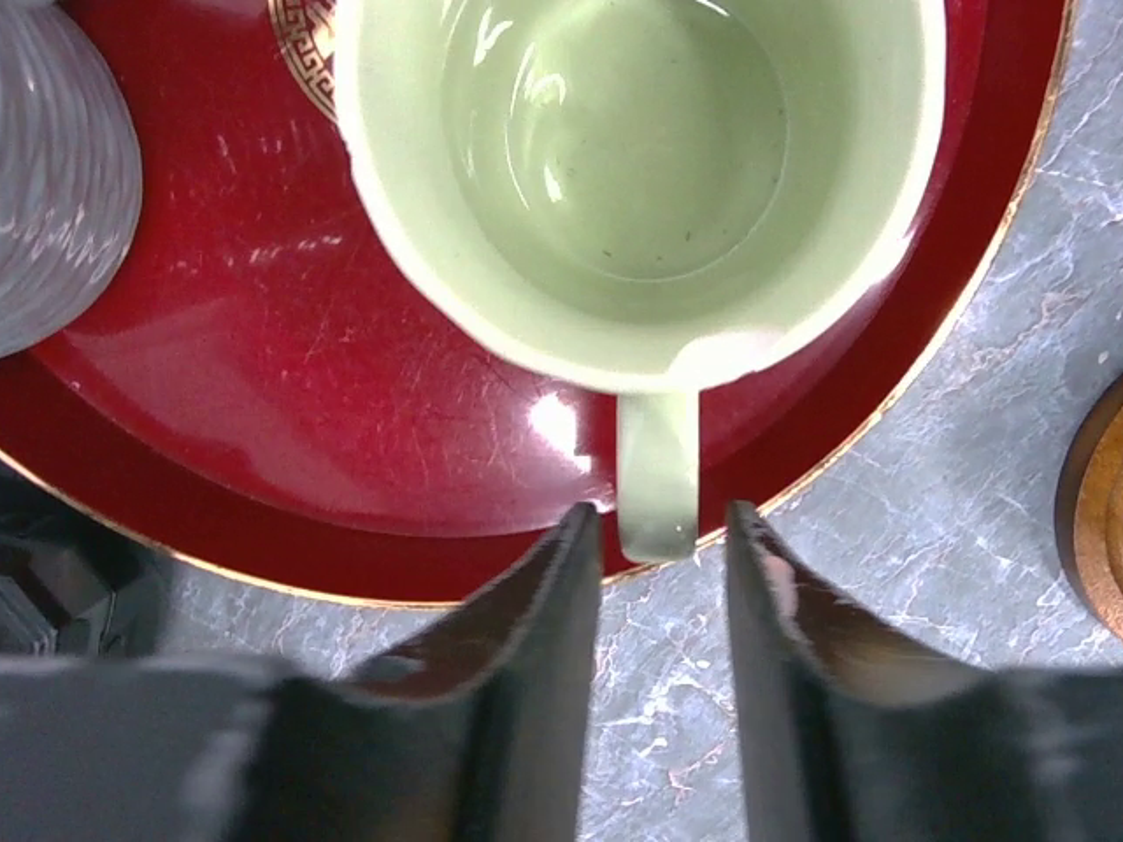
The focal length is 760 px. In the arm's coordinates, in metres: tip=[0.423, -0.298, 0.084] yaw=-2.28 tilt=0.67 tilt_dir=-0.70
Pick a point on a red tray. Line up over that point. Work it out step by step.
Red tray: at (262, 411)
Where the gripper would land: (660, 518)
Offset right in the picture ~ -0.111 m
Offset up in the picture ~ 0.011 m
Picture right, in the arm's axes = (cos(yaw), sin(yaw)) = (cos(-2.28), sin(-2.28)) = (-0.651, -0.759)
Picture up, in the arm's axes = (-sin(yaw), cos(yaw)) = (0.759, -0.651)
Move = offset right * picture right + offset up * picture up = -0.111 * (-0.651, -0.759) + 0.011 * (0.759, -0.651) = (0.081, 0.077) m
Goal = tip + move = (0.423, -0.298) + (0.081, 0.077) = (0.504, -0.221) m
Length of the move = sqrt(0.081**2 + 0.077**2) = 0.112 m
Lined up before moving (within 0.02 m)? 0.112 >= 0.02, so no
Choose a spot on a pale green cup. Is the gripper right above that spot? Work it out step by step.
Pale green cup: at (644, 162)
Where the gripper would land: (660, 518)
Offset right in the picture ~ -0.002 m
Offset up in the picture ~ 0.068 m
Picture right, in the arm's axes = (cos(yaw), sin(yaw)) = (cos(-2.28), sin(-2.28)) = (-0.651, -0.759)
Picture up, in the arm's axes = (-sin(yaw), cos(yaw)) = (0.759, -0.651)
Move = offset right * picture right + offset up * picture up = -0.002 * (-0.651, -0.759) + 0.068 * (0.759, -0.651) = (0.053, -0.043) m
Goal = tip + move = (0.423, -0.298) + (0.053, -0.043) = (0.476, -0.341) m
Length of the move = sqrt(0.053**2 + (-0.043)**2) = 0.068 m
Lined up (within 0.02 m)? 0.068 >= 0.02, so no
